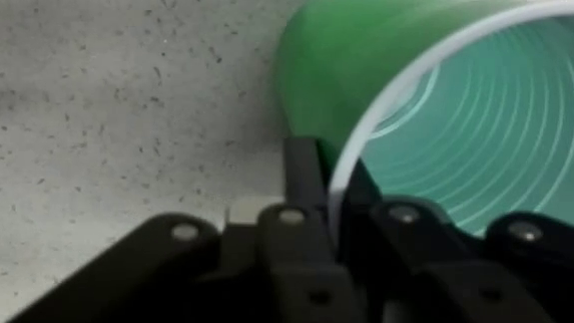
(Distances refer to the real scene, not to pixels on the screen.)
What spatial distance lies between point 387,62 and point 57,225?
19.3cm

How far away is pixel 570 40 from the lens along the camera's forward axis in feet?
0.641

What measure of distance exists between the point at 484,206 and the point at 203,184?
0.115m

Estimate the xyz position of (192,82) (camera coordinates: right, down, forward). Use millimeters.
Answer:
(-36, -30, 275)

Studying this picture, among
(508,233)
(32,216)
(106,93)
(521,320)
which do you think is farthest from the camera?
(32,216)

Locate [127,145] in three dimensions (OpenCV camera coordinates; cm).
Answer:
(-6.3, -0.6, 28.5)

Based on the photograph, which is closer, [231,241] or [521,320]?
[521,320]

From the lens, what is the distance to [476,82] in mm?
242

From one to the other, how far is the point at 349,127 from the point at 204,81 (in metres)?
0.134

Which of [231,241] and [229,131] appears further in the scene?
[229,131]

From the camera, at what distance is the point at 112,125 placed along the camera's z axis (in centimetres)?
28.0

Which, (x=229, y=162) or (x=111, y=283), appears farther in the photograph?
(x=229, y=162)

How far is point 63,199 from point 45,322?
203 mm

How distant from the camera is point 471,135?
0.241 meters

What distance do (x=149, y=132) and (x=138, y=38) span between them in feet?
0.128

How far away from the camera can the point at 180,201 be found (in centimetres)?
30.0

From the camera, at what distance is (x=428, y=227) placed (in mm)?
132

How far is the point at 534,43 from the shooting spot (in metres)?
0.211

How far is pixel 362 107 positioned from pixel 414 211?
2.4cm

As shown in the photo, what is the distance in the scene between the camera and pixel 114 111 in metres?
0.277

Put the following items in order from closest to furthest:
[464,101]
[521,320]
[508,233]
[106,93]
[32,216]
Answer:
1. [521,320]
2. [508,233]
3. [464,101]
4. [106,93]
5. [32,216]

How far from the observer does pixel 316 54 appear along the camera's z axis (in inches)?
7.89

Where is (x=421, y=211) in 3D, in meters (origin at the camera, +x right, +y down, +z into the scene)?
(0.023, 0.009, 0.137)
